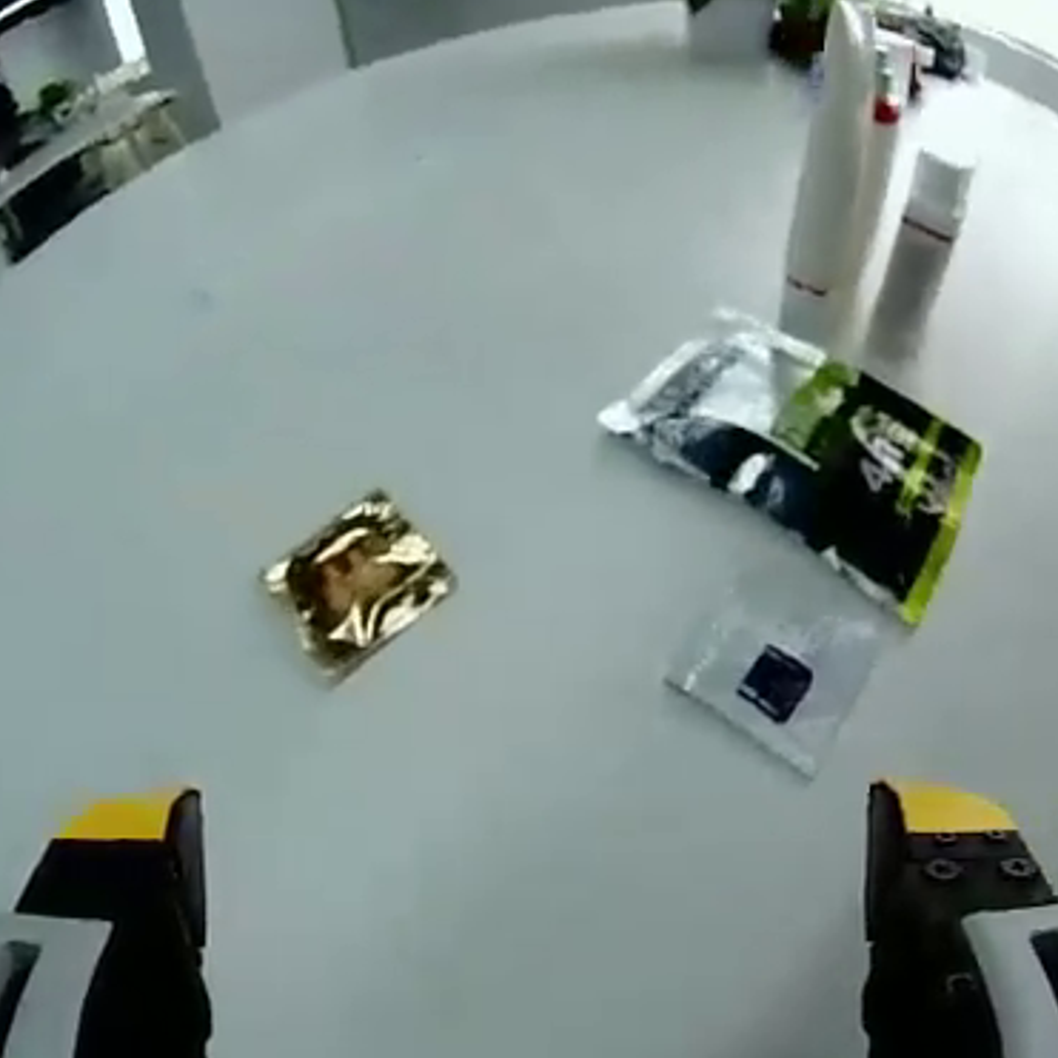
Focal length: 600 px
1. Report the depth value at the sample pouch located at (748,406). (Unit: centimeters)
around 25.7 centimeters
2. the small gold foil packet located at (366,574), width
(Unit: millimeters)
around 63 millimeters
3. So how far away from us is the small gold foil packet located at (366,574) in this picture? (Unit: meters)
around 0.234 meters
